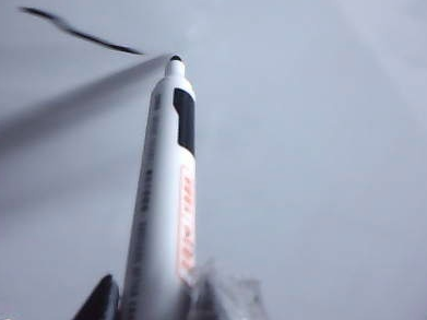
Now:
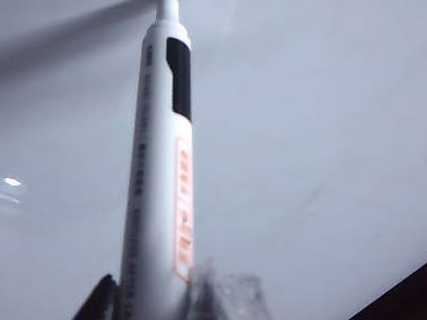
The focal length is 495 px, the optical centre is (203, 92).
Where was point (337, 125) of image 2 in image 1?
[274, 270]
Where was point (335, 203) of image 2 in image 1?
out of view
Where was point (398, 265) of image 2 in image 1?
out of view
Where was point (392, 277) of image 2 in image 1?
out of view
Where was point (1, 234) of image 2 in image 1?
out of view
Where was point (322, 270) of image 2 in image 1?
out of view
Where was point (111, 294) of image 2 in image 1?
on the gripper
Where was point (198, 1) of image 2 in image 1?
hidden
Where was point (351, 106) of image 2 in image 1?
[281, 255]
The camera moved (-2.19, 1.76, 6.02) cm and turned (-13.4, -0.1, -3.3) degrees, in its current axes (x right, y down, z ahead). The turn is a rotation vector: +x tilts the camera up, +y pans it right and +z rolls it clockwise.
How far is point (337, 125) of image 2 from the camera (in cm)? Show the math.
Match in image 1: (274, 270)
Lens distortion: small
Without the rotation = (274, 270) rotated by (13.4, 0.1, 3.3) degrees = (264, 151)
Disparity in x = 264 − 337 = -73 px
Pixels from centre = 264 − 203 = 61 px
Depth = (focal length × move right − pixels from centre × move ahead) / disparity = (495 × (-2.19) − 61 × 6.02) / (-73) = (-1084.05 − 367.22) / (-73) = -1451.27 / (-73) = 19.9 cm
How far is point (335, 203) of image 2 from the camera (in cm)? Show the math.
Match in image 1: out of view, so can't triangulate
Depth ≈ 23.2 cm
